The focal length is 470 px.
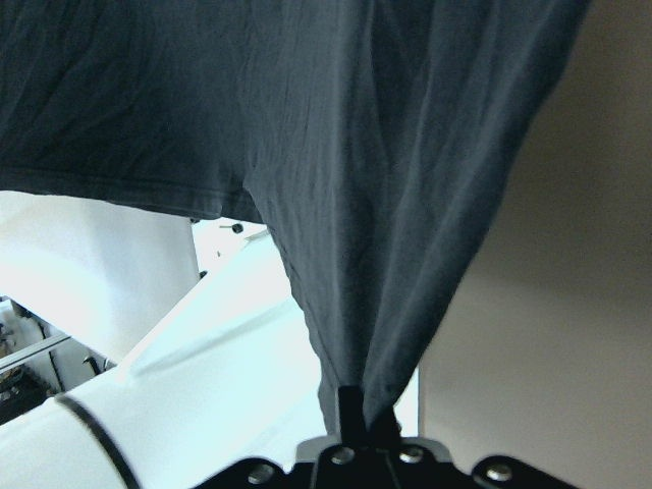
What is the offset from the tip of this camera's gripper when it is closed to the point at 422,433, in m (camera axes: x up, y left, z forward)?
(-0.094, -0.061, 0.218)

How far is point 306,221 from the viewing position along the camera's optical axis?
228 mm

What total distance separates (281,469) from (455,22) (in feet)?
0.585

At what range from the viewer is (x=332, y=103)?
21.8cm

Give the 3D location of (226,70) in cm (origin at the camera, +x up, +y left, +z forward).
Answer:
(10.9, 6.7, 30.0)

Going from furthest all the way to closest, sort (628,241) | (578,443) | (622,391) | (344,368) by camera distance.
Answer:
(578,443), (622,391), (628,241), (344,368)

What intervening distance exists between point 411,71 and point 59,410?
249 millimetres

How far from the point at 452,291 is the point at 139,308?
1.556ft

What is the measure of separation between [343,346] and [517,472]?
3.52 inches

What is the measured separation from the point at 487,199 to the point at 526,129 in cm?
3.7

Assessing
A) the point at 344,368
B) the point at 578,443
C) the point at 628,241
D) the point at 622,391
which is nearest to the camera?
the point at 344,368

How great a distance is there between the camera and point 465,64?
0.636ft

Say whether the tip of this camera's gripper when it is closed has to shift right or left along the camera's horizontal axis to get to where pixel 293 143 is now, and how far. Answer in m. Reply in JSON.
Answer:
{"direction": "left", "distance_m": 0.032}

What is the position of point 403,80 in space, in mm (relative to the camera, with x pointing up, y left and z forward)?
(70, -31, 204)

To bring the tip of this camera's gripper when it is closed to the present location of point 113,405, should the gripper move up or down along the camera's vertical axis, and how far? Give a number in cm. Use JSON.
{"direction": "down", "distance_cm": 3.0}

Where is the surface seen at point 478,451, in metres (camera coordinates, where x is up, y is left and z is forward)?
(-0.157, -0.109, 0.350)

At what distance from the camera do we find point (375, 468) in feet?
0.359

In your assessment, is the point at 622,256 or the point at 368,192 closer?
the point at 368,192

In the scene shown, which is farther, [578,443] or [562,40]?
[578,443]

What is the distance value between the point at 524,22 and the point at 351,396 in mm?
157

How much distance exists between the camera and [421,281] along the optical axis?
0.587ft

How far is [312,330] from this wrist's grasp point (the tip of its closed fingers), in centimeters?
5.5

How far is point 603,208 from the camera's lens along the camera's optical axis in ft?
0.793

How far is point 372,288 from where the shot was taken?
19.0 centimetres

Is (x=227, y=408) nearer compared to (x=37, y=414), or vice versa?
(x=37, y=414)

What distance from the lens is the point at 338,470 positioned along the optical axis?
0.354 feet

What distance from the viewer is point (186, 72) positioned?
31.1 cm
